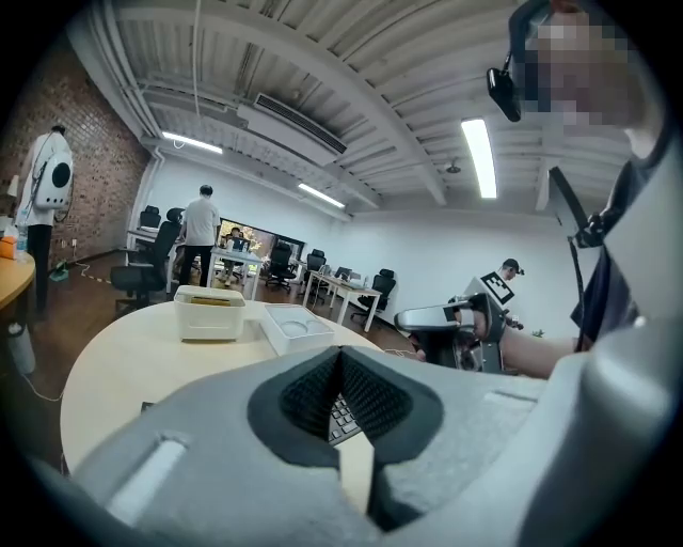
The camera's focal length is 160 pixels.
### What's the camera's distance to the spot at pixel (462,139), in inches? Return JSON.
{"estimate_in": 55}

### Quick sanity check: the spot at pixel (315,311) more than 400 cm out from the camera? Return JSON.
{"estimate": false}

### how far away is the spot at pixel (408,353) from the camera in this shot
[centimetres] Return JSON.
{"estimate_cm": 228}

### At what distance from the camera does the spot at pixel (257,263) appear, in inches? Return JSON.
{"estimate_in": 93}

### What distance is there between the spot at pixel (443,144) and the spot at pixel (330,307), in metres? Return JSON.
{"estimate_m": 3.56}

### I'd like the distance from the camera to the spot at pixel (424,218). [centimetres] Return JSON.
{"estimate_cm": 306}

